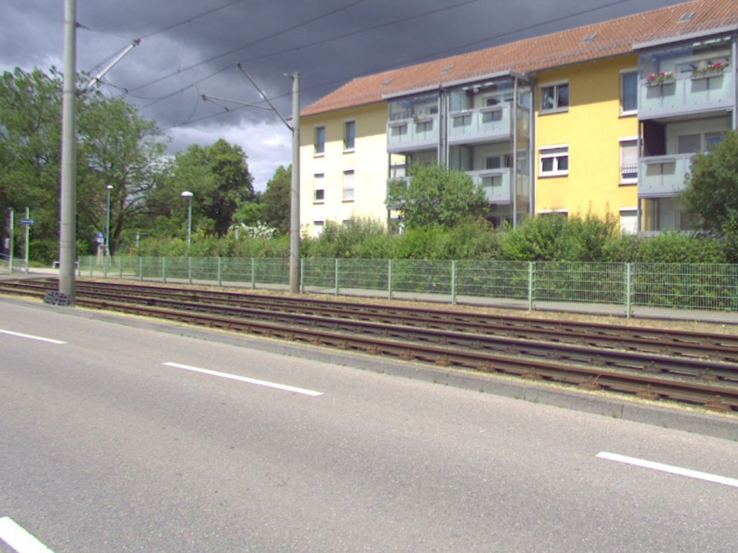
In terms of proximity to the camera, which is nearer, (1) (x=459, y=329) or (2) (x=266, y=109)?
(1) (x=459, y=329)

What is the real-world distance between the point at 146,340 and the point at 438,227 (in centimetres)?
1241

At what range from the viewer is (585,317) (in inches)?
554

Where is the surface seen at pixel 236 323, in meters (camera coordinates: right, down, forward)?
(-2.54, 0.87, 13.86)

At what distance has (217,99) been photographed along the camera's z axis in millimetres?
20752

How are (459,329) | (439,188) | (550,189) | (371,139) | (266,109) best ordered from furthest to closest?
(371,139) → (550,189) → (439,188) → (266,109) → (459,329)

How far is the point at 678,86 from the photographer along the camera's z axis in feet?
70.9

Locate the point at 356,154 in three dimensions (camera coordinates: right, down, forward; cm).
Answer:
(-58, -631, 3622)

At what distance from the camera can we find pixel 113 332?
12555 mm

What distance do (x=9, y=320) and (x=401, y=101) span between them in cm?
2047

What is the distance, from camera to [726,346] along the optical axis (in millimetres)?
9180

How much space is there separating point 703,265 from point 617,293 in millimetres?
2360

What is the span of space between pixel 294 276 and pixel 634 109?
14568 mm

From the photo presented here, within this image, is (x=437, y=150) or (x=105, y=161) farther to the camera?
(x=105, y=161)

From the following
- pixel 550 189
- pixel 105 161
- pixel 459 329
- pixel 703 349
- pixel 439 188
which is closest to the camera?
pixel 703 349

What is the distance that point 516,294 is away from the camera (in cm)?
1855

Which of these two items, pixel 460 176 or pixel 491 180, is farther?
pixel 491 180

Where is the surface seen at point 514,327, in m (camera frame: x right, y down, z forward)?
(2.67, 0.92, 12.23)

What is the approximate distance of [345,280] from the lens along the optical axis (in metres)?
24.6

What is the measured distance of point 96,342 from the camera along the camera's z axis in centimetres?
1085

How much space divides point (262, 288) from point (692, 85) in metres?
16.3

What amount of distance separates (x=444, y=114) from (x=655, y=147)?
31.8 feet

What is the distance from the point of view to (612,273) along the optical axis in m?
16.2
